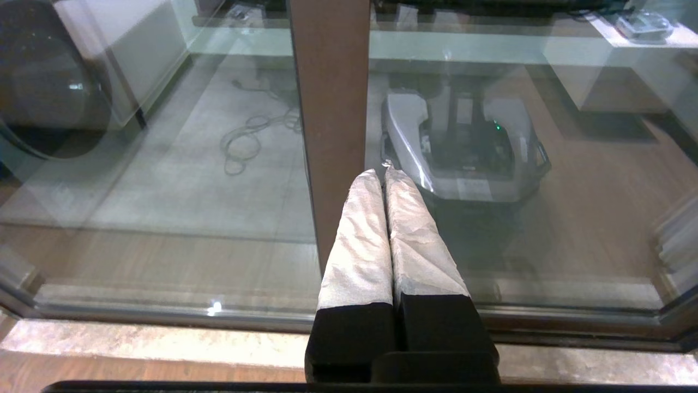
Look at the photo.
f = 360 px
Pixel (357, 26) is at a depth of 17.4 centimeters.
